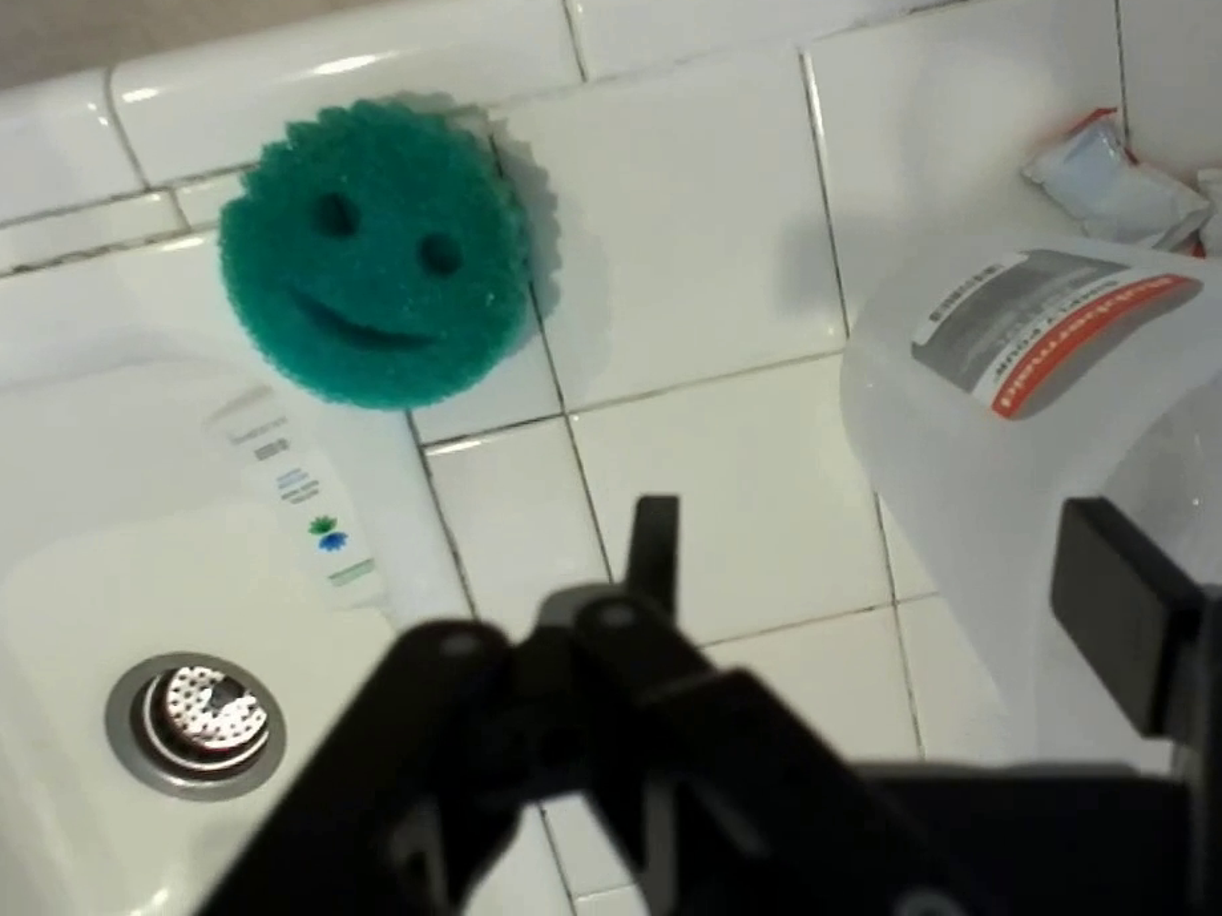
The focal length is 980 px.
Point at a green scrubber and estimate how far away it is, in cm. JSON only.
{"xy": [371, 226], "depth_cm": 30.6}
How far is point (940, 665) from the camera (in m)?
0.415
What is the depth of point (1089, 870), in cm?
8.4
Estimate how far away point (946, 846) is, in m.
0.086
